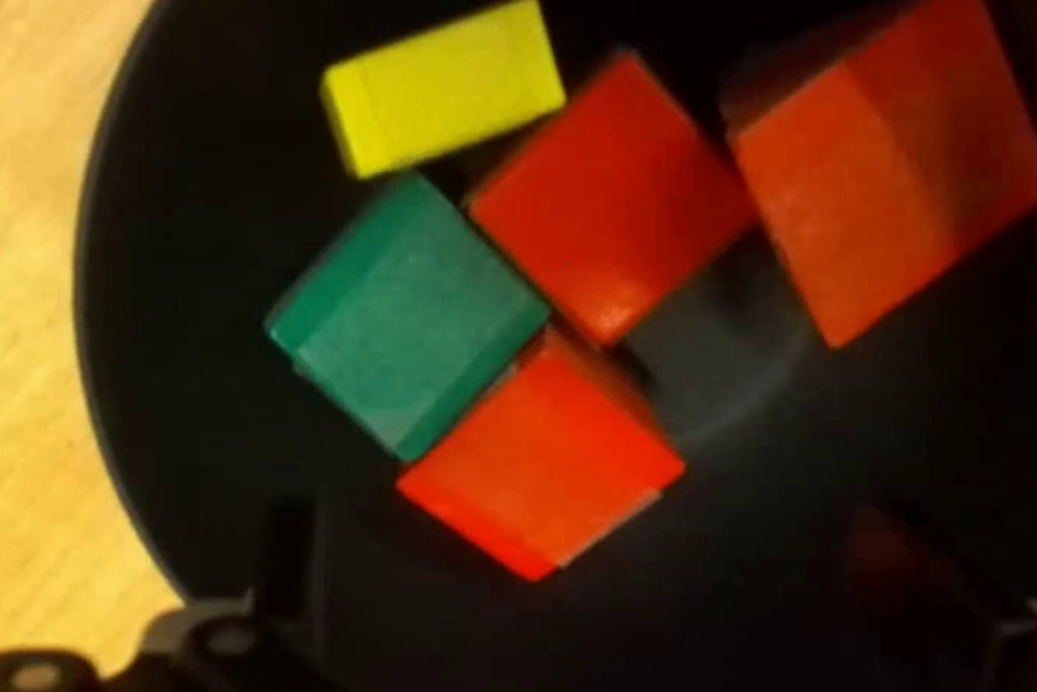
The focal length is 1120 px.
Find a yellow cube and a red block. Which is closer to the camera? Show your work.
Yellow cube: at (444, 88), depth ≈ 16.6 cm
Red block: at (613, 207), depth ≈ 18.7 cm
Comparison: 16.6 < 18.7
Closer to the camera: yellow cube
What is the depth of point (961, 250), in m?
0.177
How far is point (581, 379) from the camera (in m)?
0.195
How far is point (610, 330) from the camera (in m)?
0.198
